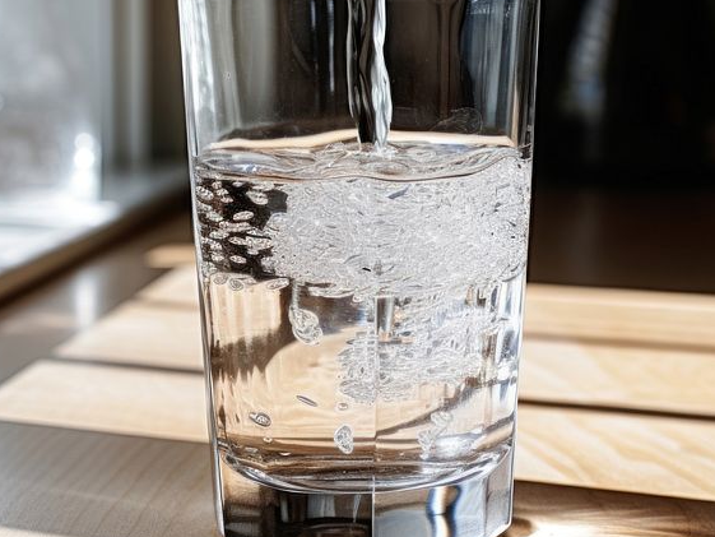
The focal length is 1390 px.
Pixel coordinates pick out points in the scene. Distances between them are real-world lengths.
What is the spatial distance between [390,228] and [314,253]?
0.02m

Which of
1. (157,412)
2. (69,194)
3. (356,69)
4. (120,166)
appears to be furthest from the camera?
(120,166)

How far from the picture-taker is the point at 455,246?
39 cm

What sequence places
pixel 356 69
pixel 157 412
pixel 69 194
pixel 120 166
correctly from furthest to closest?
pixel 120 166 > pixel 69 194 > pixel 157 412 > pixel 356 69

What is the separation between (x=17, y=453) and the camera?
1.68 feet

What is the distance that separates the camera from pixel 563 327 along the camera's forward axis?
28.0 inches

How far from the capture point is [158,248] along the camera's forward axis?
3.11 feet

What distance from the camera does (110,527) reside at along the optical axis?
436 millimetres

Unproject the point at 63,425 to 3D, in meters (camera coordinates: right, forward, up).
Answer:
(-0.11, 0.55, -0.06)

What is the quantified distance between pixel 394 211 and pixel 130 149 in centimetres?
88

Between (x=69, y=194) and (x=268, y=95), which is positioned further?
(x=69, y=194)

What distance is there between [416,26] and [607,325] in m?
0.36

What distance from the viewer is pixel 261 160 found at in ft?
1.28

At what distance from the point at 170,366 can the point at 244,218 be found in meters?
0.26

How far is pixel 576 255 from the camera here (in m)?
0.91

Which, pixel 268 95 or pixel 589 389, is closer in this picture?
pixel 268 95

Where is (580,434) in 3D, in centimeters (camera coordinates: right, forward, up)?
(8, 53, -6)

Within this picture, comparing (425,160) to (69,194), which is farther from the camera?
(69,194)

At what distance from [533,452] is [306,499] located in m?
0.14

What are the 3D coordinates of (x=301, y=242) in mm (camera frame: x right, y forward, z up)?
(-15, 382, 7)

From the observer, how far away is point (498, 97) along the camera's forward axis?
40 centimetres

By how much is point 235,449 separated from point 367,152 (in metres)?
0.09

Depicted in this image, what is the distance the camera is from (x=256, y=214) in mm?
388
